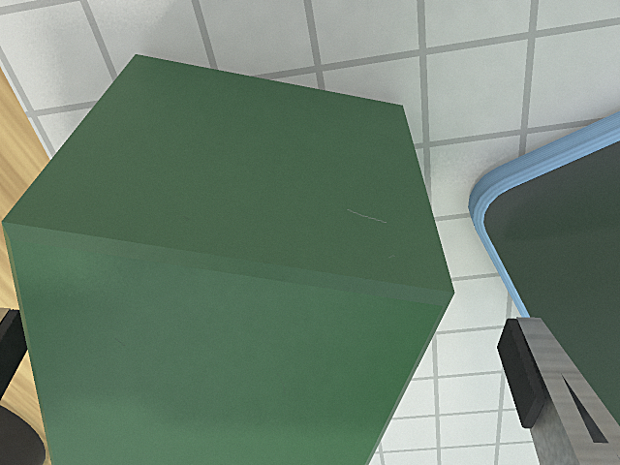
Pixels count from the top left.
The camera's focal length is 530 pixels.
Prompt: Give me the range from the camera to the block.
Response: 6.3cm

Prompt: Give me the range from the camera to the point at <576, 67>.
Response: 10.6cm

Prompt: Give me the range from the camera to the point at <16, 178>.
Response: 12.6cm

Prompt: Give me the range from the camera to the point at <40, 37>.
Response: 10.4cm

